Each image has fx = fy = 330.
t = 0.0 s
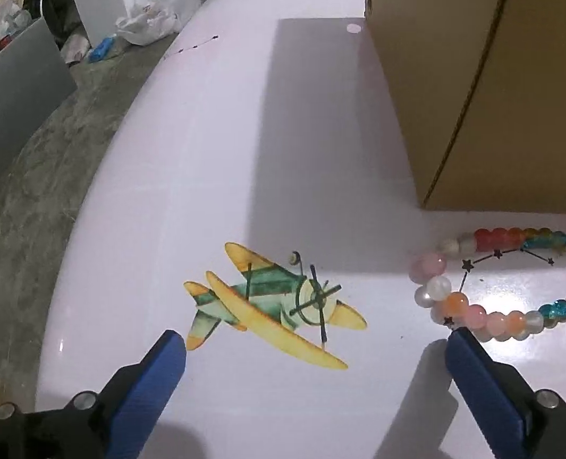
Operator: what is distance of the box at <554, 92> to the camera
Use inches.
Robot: 2.7
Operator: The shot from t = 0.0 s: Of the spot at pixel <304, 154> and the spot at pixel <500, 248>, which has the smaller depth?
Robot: spot at pixel <500, 248>
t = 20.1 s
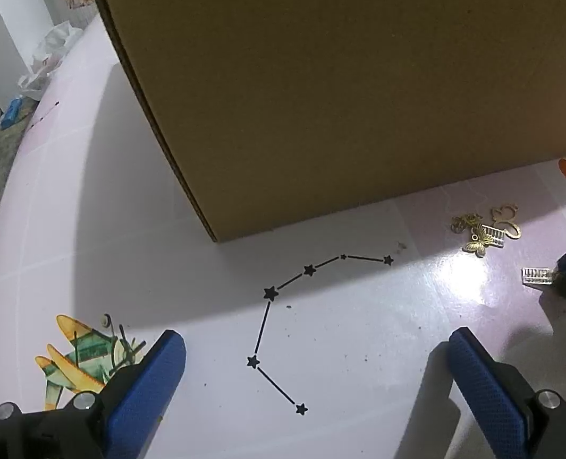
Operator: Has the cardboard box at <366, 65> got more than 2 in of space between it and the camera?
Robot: yes
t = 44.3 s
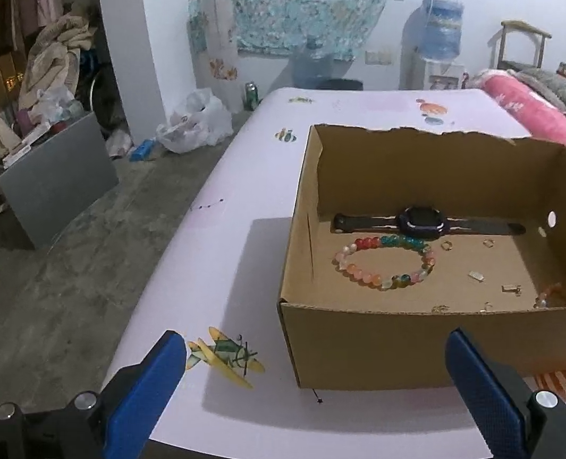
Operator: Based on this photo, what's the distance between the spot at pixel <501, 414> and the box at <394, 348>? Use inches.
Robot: 4.4
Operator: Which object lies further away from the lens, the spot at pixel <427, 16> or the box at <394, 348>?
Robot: spot at pixel <427, 16>
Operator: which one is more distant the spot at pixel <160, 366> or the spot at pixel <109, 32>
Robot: spot at pixel <109, 32>
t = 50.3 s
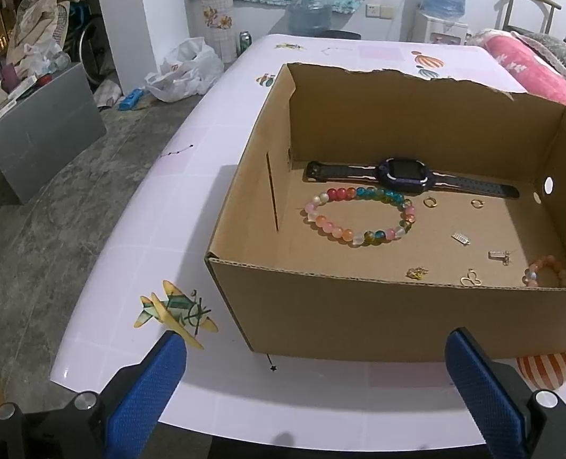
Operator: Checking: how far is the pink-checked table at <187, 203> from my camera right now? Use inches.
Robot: 12.6
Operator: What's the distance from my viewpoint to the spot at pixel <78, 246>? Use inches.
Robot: 36.9
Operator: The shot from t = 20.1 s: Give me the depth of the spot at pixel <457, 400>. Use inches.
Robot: 3.8
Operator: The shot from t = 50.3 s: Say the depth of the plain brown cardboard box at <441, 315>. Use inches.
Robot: 5.5
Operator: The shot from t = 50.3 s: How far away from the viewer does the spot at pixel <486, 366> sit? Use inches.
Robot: 2.8
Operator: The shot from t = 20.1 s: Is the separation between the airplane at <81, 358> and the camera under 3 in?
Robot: no
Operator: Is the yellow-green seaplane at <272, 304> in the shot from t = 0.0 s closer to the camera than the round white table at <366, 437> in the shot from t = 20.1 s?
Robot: no
